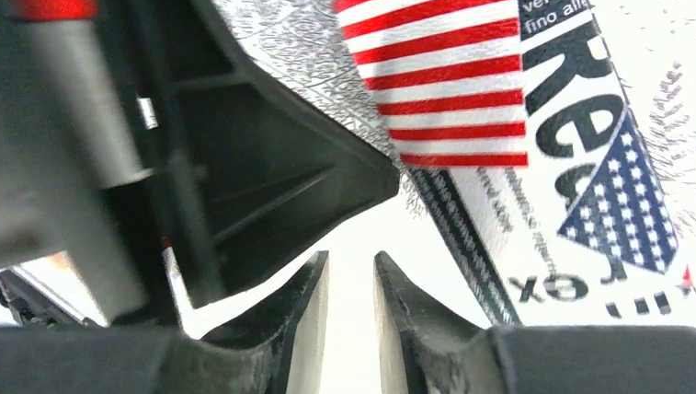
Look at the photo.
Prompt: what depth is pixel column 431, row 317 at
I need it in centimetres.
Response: 8.2 centimetres.

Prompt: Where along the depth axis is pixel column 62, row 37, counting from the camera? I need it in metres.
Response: 0.057 metres.

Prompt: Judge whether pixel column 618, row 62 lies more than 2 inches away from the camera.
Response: Yes.

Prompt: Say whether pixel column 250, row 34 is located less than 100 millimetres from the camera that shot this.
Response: No.

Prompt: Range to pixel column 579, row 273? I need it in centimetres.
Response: 10.4 centimetres.

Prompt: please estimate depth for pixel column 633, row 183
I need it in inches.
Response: 3.6 inches.

